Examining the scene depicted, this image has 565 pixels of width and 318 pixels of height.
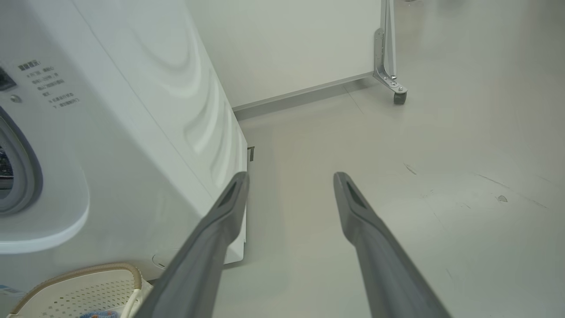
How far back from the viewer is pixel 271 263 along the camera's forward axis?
466mm

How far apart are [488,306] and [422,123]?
1.690 feet

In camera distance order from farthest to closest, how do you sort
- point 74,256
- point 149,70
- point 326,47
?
point 326,47, point 74,256, point 149,70

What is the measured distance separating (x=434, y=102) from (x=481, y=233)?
0.500m

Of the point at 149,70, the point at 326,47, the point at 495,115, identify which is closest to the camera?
the point at 149,70

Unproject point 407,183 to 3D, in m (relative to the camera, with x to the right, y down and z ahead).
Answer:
(0.312, 0.015, 0.522)

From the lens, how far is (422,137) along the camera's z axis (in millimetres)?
615

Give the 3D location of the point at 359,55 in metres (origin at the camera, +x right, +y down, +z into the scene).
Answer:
(0.296, -0.447, 0.789)

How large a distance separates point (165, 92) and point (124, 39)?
0.078 meters

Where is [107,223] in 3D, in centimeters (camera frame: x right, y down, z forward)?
(-25.5, 6.9, 31.9)

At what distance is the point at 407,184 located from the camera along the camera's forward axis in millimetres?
518

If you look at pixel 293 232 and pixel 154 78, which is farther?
pixel 293 232

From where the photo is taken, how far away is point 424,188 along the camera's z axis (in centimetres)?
49.9

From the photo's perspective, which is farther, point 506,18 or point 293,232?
point 506,18

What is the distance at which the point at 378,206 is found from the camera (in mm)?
496

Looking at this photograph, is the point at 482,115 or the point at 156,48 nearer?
the point at 156,48

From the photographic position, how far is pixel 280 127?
2.815 feet

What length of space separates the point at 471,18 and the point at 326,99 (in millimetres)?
1156

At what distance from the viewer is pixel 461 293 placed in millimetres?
340

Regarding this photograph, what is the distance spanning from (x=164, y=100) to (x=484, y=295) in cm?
58.0

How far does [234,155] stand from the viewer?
0.585 metres

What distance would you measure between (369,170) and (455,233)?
238 mm

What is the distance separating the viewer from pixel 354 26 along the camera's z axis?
2.374 feet
